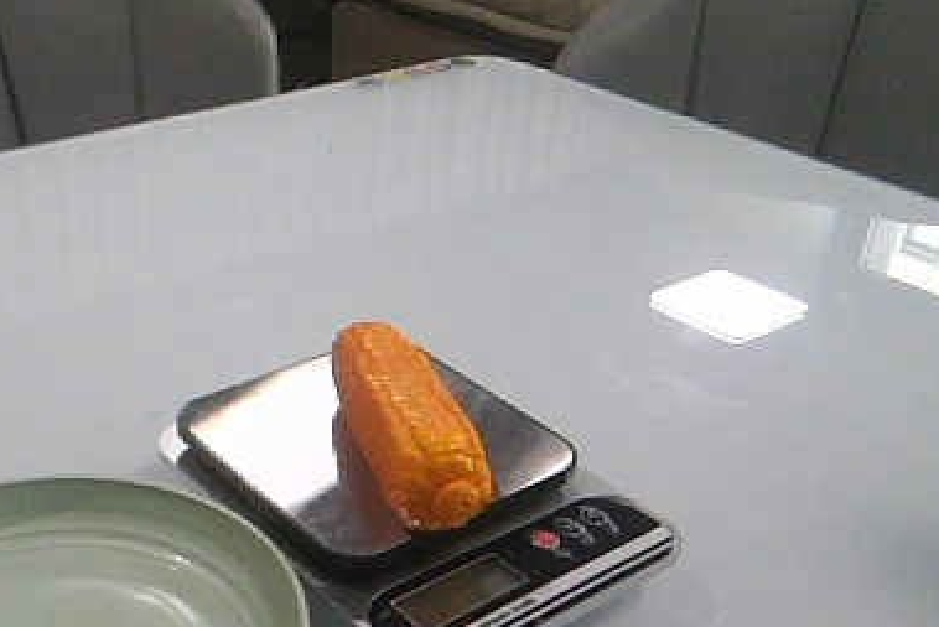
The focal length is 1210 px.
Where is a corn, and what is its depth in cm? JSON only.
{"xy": [407, 420], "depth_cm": 47.0}
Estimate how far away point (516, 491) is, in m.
0.50
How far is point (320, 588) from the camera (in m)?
0.47
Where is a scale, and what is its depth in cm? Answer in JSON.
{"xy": [449, 600], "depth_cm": 46.3}
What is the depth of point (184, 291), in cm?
74.0
